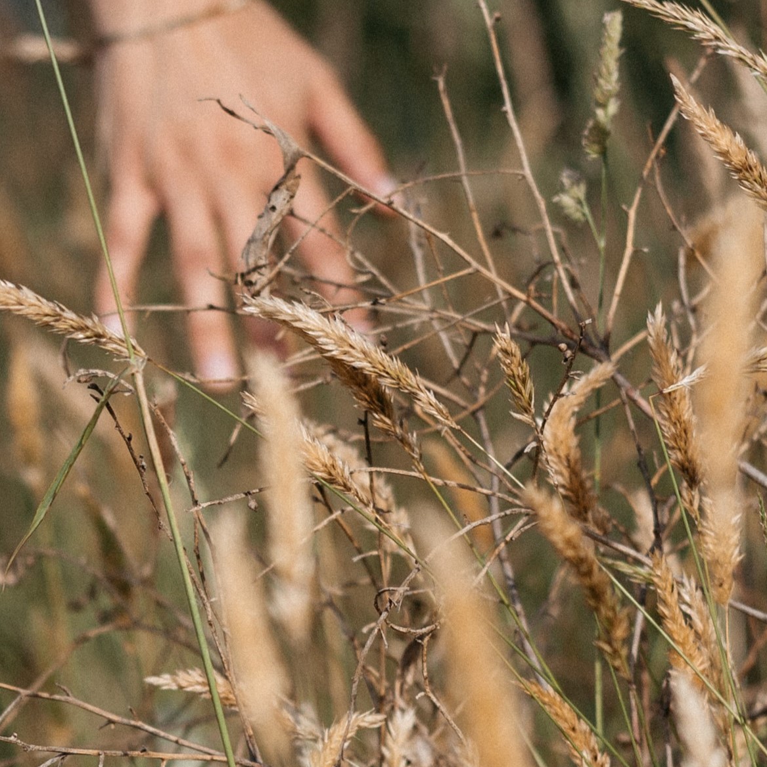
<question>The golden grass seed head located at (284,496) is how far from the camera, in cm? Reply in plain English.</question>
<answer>In camera coordinates, the golden grass seed head located at (284,496) has a depth of 34.7cm.</answer>
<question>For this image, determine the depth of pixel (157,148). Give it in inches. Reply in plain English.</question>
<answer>The range from the camera to pixel (157,148) is 23.5in.</answer>
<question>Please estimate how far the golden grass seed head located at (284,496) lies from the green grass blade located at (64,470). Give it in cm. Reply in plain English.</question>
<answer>Taking depth into account, the golden grass seed head located at (284,496) and the green grass blade located at (64,470) are 9.3cm apart.</answer>
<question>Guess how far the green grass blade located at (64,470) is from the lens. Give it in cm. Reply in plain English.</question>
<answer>The depth of the green grass blade located at (64,470) is 41.0cm.</answer>
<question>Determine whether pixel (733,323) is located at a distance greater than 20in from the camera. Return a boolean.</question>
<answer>false</answer>
